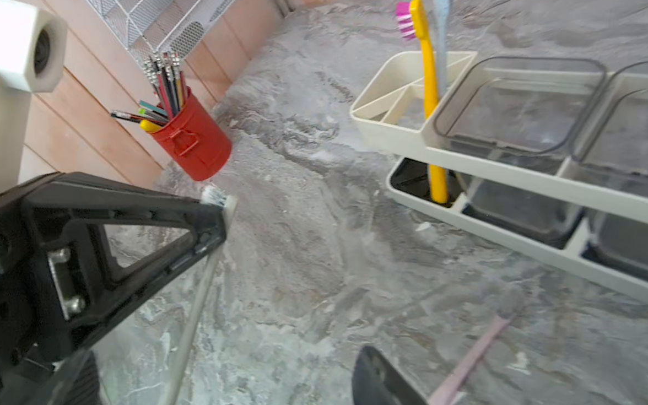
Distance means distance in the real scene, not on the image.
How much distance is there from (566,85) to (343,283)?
226 mm

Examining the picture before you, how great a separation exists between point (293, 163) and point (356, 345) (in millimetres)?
242

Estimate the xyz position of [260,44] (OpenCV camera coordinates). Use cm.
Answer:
(-14.7, -33.9, 81.5)

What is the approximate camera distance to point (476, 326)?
32.6cm

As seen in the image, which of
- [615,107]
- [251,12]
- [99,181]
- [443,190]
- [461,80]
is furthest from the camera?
[251,12]

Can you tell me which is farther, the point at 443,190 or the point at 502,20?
the point at 502,20

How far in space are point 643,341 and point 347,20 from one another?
0.553 metres

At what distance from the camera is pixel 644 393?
0.278 m

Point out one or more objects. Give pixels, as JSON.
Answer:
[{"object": "white toothbrush", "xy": [184, 356]}]

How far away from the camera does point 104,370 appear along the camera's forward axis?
0.449 meters

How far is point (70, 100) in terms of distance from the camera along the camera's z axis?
1.806ft

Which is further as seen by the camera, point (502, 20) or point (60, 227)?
point (502, 20)

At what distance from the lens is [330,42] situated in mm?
650

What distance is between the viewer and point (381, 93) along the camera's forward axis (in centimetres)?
33.7

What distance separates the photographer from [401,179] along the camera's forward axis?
0.407m

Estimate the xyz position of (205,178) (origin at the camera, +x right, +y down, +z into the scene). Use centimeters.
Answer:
(-19.7, -3.6, 58.3)

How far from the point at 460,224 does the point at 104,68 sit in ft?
1.976

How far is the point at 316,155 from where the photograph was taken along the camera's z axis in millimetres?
506
